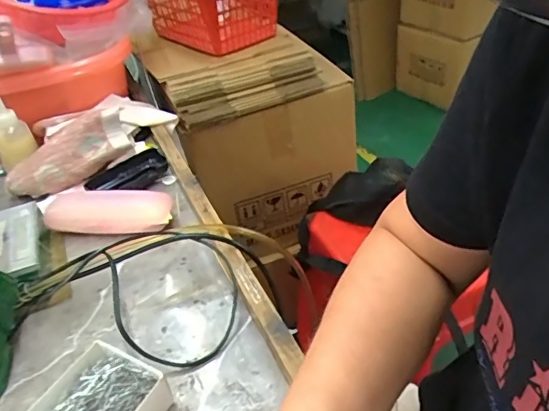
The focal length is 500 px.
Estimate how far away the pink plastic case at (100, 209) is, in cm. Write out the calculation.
Edges: (43, 211), (171, 213)
Physical size ≈ 15.6 cm
Apparent size = √((171 − 43)² + (213 − 211)²) = 128 px
Depth = focal length × physical size / apparent size = 500 × 15.6 / 128 = 60.9 cm
